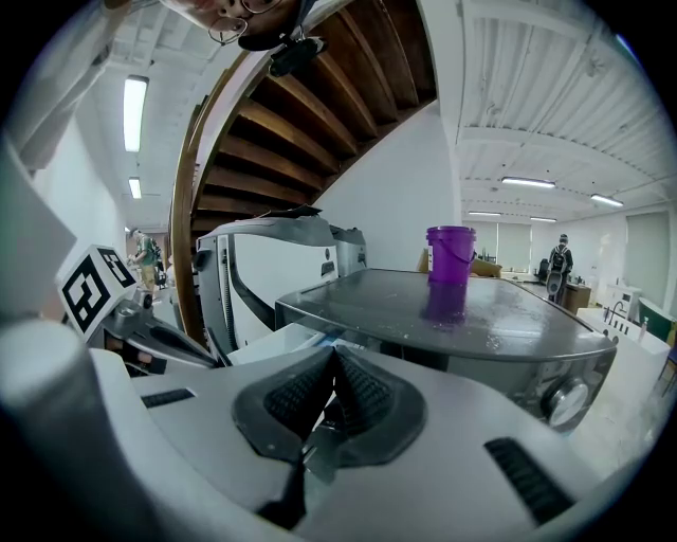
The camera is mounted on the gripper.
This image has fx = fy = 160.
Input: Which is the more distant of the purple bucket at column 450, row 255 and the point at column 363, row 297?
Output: The purple bucket at column 450, row 255
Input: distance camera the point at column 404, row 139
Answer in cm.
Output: 128.6 centimeters
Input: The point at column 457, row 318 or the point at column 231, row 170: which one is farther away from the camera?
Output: The point at column 231, row 170
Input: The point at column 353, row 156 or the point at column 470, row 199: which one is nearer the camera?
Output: The point at column 353, row 156
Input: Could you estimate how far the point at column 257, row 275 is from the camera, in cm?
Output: 53.2 centimeters
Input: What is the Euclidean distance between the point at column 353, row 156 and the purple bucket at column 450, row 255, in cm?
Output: 160.4 centimeters
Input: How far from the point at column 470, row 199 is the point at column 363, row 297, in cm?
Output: 557.8 centimeters
